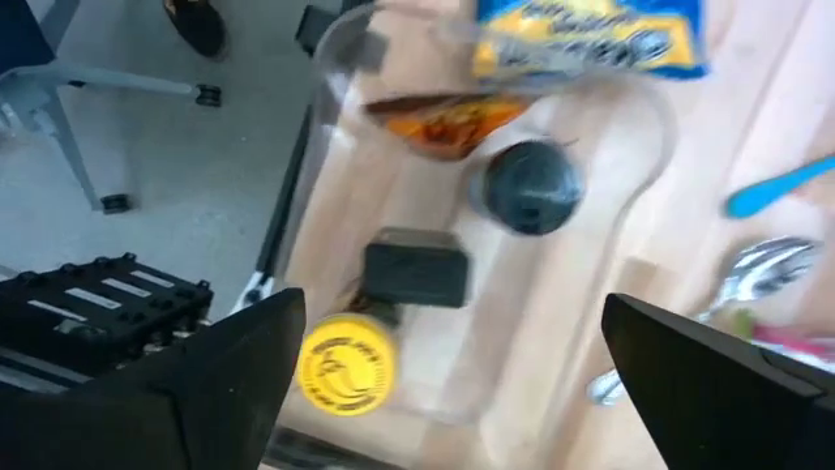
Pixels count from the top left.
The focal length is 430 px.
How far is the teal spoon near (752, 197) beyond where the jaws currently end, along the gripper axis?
19.4 cm

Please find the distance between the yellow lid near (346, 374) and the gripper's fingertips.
11.2 cm

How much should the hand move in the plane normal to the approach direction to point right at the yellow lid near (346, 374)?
4.5 cm left / 7.6 cm down

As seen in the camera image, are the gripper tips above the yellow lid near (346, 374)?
yes

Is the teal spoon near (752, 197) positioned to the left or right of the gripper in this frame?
right

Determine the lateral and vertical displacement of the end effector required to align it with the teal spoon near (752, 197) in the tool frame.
22.6 cm right / 2.3 cm down

